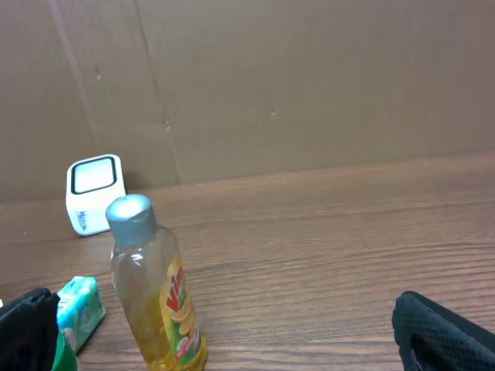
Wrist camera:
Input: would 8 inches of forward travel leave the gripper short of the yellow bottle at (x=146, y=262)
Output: nope
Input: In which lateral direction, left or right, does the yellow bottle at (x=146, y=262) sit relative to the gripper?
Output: left
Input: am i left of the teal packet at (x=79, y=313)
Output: nope
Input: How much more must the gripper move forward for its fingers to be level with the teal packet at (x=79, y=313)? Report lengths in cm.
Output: approx. 16.7 centimeters
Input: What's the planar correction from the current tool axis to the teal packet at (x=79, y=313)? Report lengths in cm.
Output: 15.0 centimeters left and 17.5 centimeters down
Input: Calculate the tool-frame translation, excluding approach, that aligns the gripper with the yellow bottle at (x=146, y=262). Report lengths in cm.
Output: 6.0 centimeters left and 7.2 centimeters down
